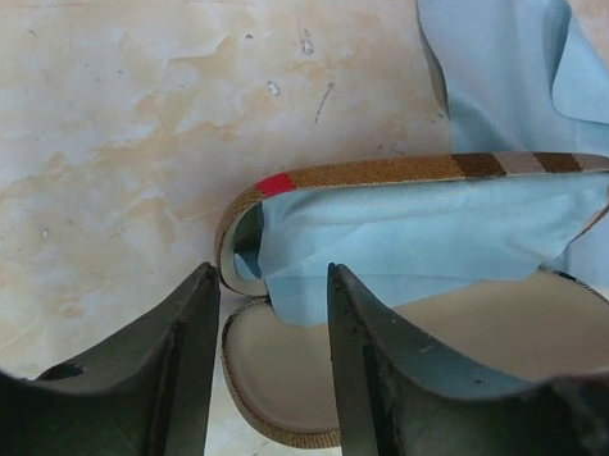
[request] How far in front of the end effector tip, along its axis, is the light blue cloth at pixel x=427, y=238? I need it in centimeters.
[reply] about 3.4 cm
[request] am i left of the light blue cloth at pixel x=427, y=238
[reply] yes
